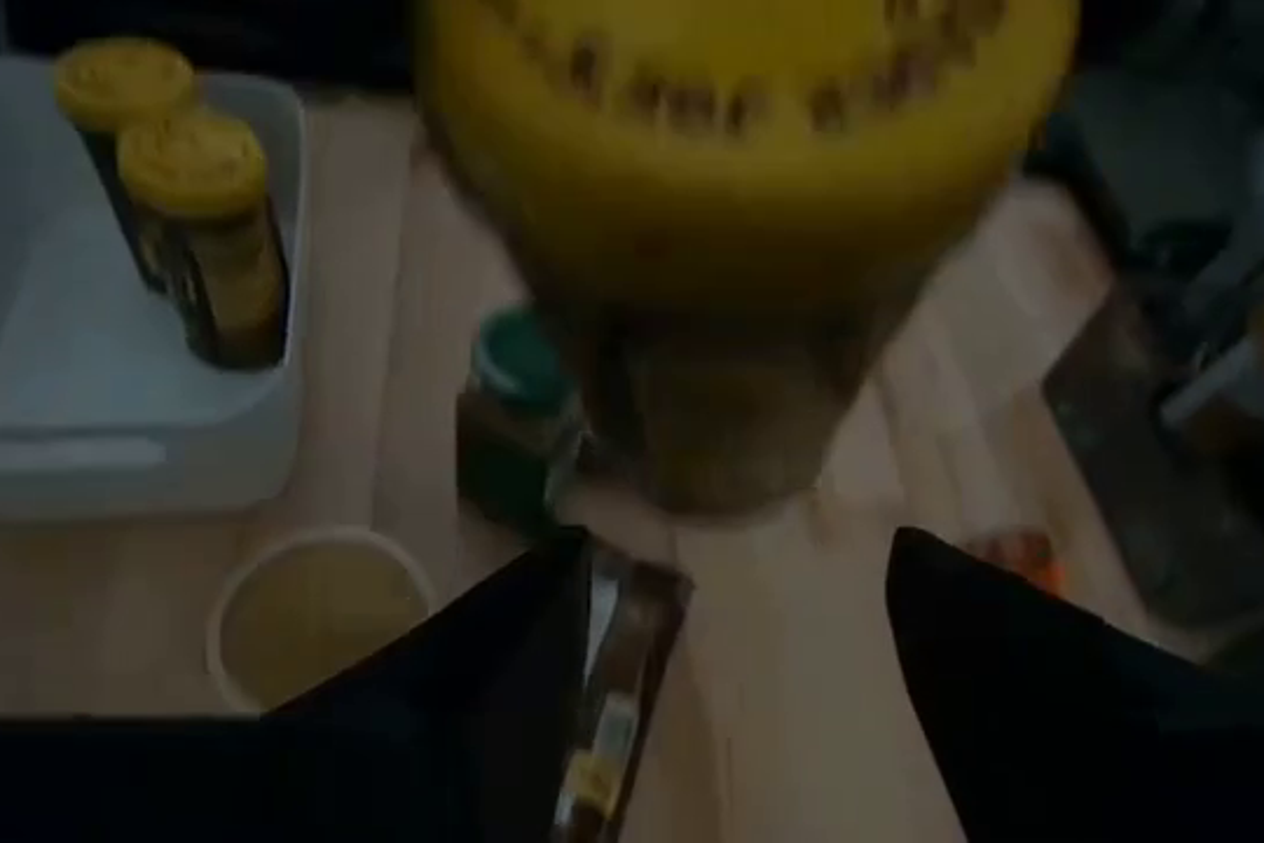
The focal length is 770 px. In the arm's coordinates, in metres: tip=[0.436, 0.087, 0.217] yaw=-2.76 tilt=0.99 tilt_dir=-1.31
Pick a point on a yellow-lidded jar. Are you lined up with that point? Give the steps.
Yellow-lidded jar: pixel (190, 155)
Spot straight below the gripper: (751, 557)
Error right in the image ~ -0.176 m
Error up in the image ~ 0.197 m
Image right, in the arm's axes = (cos(yaw), sin(yaw)) = (cos(-2.76), sin(-2.76)) = (-0.928, -0.372)
Image up, in the arm's axes = (-sin(yaw), cos(yaw)) = (0.372, -0.928)
Move = error right * image right + error up * image up = -0.176 * (-0.928, -0.372) + 0.197 * (0.372, -0.928) = (0.237, -0.117) m
Goal = tip + move = (0.436, 0.087) + (0.237, -0.117) = (0.673, -0.030) m
Length of the move = sqrt(0.237**2 + (-0.117)**2) = 0.264 m
Lined up (within 0.02 m)? 0.264 >= 0.02, so no
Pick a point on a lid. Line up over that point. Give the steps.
Lid: pixel (122, 78)
Spot straight below the gripper: (751, 557)
Error right in the image ~ -0.215 m
Error up in the image ~ 0.235 m
Image right, in the arm's axes = (cos(yaw), sin(yaw)) = (cos(-2.76), sin(-2.76)) = (-0.928, -0.372)
Image up, in the arm's axes = (-sin(yaw), cos(yaw)) = (0.372, -0.928)
Move = error right * image right + error up * image up = -0.215 * (-0.928, -0.372) + 0.235 * (0.372, -0.928) = (0.287, -0.138) m
Goal = tip + move = (0.436, 0.087) + (0.287, -0.138) = (0.723, -0.051) m
Length of the move = sqrt(0.287**2 + (-0.138)**2) = 0.318 m
Lined up before the move (within 0.02 m)? 0.318 >= 0.02, so no
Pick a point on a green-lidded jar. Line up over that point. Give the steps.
Green-lidded jar: pixel (518, 406)
Spot straight below the gripper: (751, 557)
Error right in the image ~ -0.045 m
Error up in the image ~ 0.117 m
Image right, in the arm's axes = (cos(yaw), sin(yaw)) = (cos(-2.76), sin(-2.76)) = (-0.928, -0.372)
Image up, in the arm's axes = (-sin(yaw), cos(yaw)) = (0.372, -0.928)
Move = error right * image right + error up * image up = -0.045 * (-0.928, -0.372) + 0.117 * (0.372, -0.928) = (0.085, -0.092) m
Goal = tip + move = (0.436, 0.087) + (0.085, -0.092) = (0.521, -0.005) m
Length of the move = sqrt(0.085**2 + (-0.092)**2) = 0.125 m
Lined up before the move (within 0.02 m)? 0.125 >= 0.02, so no
